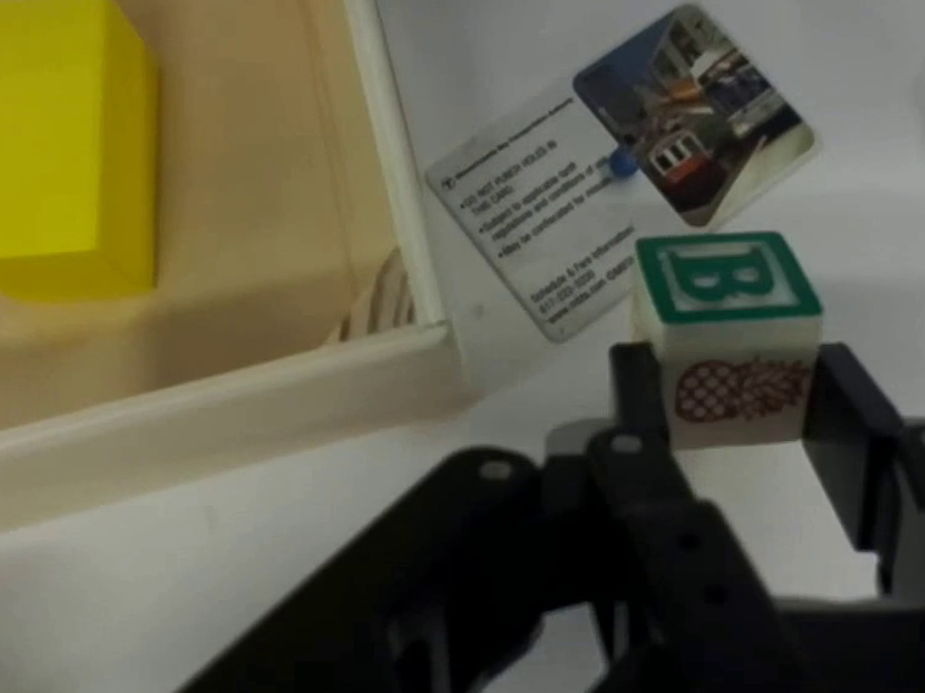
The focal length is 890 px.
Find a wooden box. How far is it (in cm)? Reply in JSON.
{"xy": [140, 439], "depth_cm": 14.9}
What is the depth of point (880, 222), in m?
0.22
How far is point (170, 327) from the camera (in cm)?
20.6
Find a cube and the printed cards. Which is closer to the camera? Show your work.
Cube: at (726, 336), depth ≈ 15.6 cm
Printed cards: at (694, 113), depth ≈ 22.6 cm
Depths: 15.6 < 22.6
Answer: cube
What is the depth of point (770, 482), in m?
0.20
